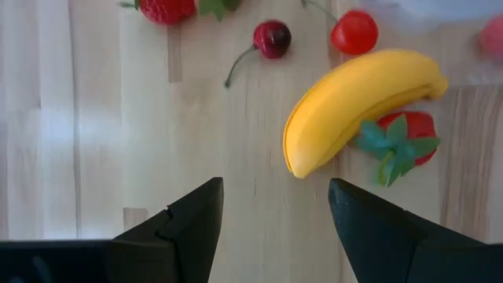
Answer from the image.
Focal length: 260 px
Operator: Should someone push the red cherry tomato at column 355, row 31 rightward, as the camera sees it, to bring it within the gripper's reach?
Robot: no
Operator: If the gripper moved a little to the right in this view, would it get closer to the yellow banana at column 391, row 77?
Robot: yes
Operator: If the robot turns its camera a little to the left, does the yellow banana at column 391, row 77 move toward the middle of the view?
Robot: no
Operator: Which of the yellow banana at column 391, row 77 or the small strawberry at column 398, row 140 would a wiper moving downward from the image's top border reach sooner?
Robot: the yellow banana
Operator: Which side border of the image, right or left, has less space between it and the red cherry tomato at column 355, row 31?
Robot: right
